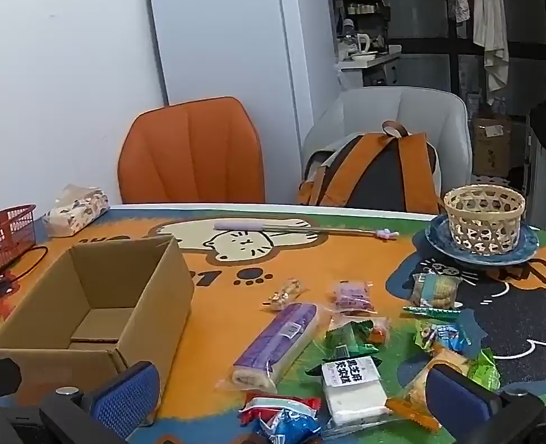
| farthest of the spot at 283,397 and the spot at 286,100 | spot at 286,100 |
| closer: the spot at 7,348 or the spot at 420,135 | spot at 7,348 |
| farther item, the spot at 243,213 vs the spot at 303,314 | spot at 243,213 |
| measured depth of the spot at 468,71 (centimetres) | 291.5 |
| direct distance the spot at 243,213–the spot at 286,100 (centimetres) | 65.1 |
